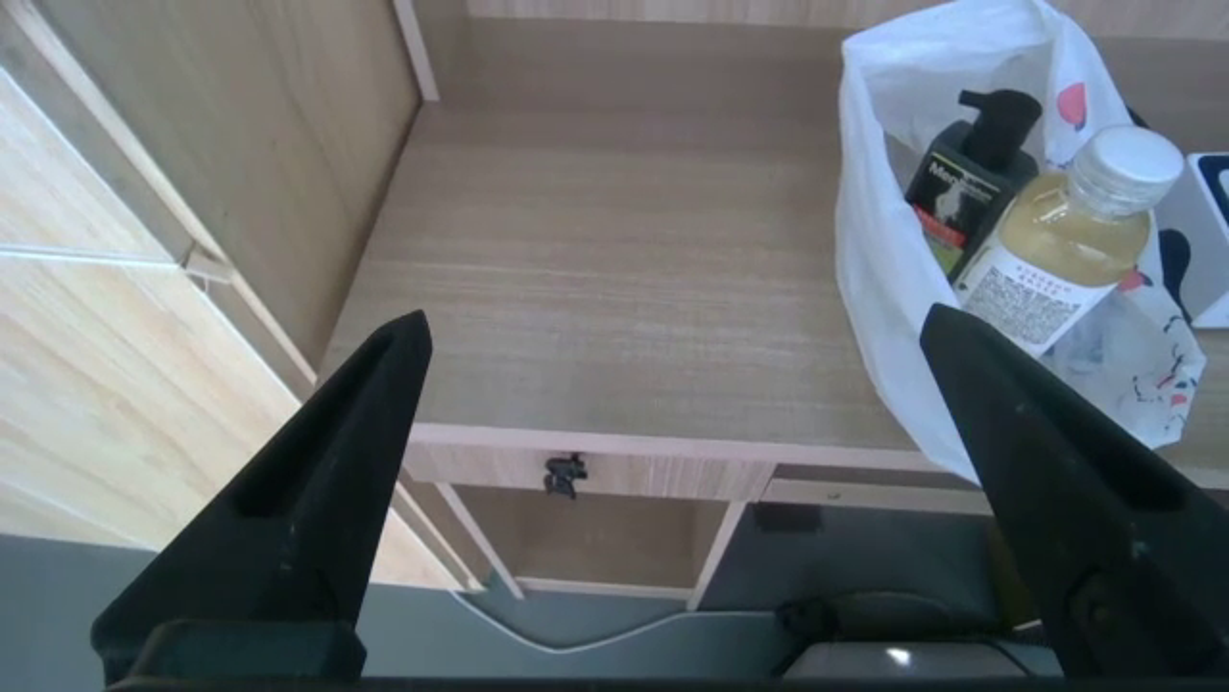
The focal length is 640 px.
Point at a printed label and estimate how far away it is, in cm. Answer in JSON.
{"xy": [1012, 295], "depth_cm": 33.9}
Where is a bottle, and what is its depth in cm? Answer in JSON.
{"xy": [1060, 250], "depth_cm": 30.8}
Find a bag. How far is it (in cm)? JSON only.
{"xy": [970, 45], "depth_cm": 44.2}
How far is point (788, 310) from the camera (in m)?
0.457
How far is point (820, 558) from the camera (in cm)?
106.7
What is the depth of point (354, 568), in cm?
9.6
